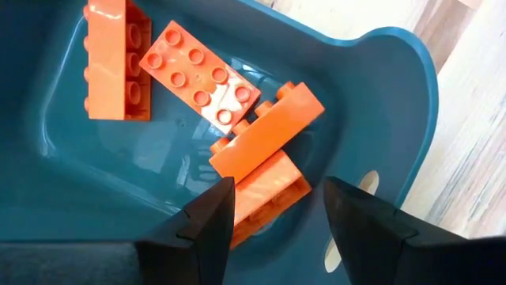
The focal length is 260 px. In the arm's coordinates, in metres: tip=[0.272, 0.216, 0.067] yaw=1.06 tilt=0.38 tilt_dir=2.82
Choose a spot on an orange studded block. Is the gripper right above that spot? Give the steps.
Orange studded block: pixel (241, 153)
Where the gripper would land: (278, 182)
Error right in the image ≈ -0.019 m
Error up in the image ≈ 0.016 m
Image right, in the arm's axes = (cos(yaw), sin(yaw)) = (cos(1.06), sin(1.06)) = (0.489, 0.872)
Image up, in the arm's axes = (-sin(yaw), cos(yaw)) = (-0.872, 0.489)
Move = error right × image right + error up × image up = -0.019 × (0.489, 0.872) + 0.016 × (-0.872, 0.489) = (-0.023, -0.009) m
Goal = tip + move = (0.272, 0.216) + (-0.023, -0.009) = (0.249, 0.207) m
Distance to move = √((-0.023)² + (-0.009)²) = 0.025 m
Lined up (within 0.02 m)? 0.025 ≥ 0.02, so no
